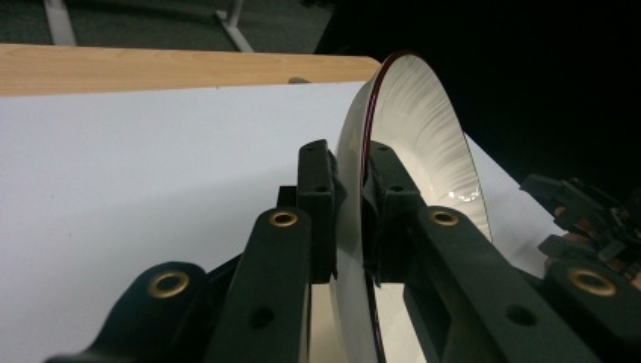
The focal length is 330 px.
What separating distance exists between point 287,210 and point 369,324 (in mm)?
38

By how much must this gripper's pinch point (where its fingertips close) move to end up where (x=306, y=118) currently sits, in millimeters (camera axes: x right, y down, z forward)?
(-28, -81, 302)

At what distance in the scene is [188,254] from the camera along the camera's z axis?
0.243 meters

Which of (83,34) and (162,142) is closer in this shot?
(162,142)

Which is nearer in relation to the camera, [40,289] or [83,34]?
[40,289]

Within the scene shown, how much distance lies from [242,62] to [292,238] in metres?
0.452

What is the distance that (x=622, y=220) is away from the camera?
0.342m

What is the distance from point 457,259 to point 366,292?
0.105 ft

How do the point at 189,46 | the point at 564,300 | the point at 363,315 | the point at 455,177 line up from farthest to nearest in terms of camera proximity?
the point at 189,46 → the point at 455,177 → the point at 363,315 → the point at 564,300

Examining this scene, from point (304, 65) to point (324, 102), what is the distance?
117mm

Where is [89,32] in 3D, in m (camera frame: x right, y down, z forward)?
(-0.918, -0.594, 1.294)

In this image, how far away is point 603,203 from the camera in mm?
366

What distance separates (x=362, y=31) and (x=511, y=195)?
3.321ft

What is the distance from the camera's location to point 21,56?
1.054 ft

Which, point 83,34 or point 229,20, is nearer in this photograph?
point 83,34

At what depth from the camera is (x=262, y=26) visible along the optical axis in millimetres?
1886

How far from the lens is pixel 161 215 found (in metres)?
0.253

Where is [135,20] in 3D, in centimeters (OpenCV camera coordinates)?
(-83.6, -72.7, 146.8)

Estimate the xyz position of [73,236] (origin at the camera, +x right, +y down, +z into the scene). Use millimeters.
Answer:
(-166, 37, 218)

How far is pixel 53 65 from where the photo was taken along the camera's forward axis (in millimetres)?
329

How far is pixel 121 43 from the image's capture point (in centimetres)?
133.2

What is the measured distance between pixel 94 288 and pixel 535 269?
1.514 feet

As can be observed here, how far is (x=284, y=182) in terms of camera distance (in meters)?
0.331

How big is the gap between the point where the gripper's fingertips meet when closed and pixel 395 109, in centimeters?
9.6

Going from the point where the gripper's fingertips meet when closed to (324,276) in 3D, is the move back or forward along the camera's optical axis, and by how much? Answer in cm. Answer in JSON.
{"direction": "back", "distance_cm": 2.5}

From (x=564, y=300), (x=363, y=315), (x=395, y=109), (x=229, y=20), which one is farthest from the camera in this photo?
(x=229, y=20)

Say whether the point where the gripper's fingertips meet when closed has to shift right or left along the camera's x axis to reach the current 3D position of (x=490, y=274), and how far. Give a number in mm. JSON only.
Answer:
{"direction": "right", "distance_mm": 22}
